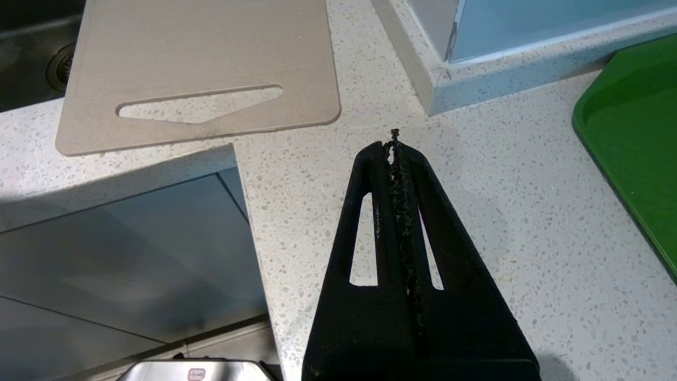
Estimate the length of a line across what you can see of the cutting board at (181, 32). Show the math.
Real size ≈ 23.7 cm
Opposite edges: (77, 45), (326, 14)
Size in pixels = sqrt((326 - 77)^2 + (45 - 14)^2) = 251 px
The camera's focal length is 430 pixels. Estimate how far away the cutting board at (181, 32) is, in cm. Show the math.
Depth = focal length * real size / size in pixels = 430 * 23.7 / 251 = 40.6 cm
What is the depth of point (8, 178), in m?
0.35
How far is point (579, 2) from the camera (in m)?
0.32
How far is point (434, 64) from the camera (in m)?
0.34
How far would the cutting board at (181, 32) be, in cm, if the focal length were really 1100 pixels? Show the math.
Depth = focal length * real size / size in pixels = 1100 * 23.7 / 251 = 103.9 cm
